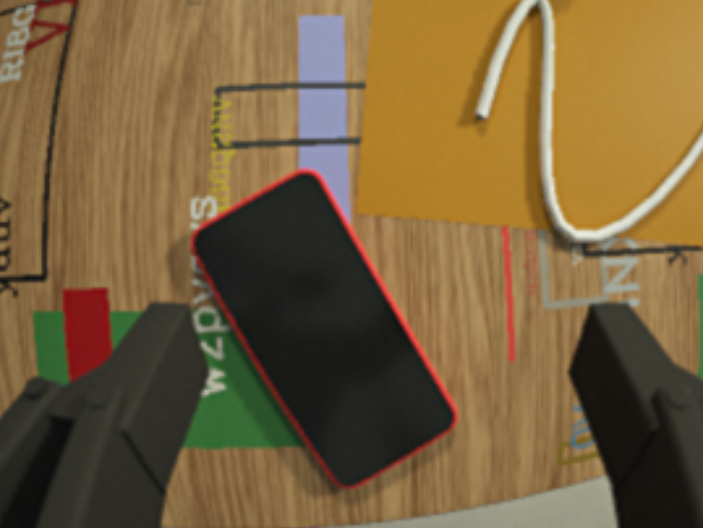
gripper translation to the point at [586, 121]: 11.2 centimeters right, 0.6 centimeters up and 17.2 centimeters forward.
gripper translation to the point at [518, 346]: 6.5 centimeters right, 9.0 centimeters down and 9.6 centimeters forward.
side shift to align with the phone: 2.9 centimeters left.
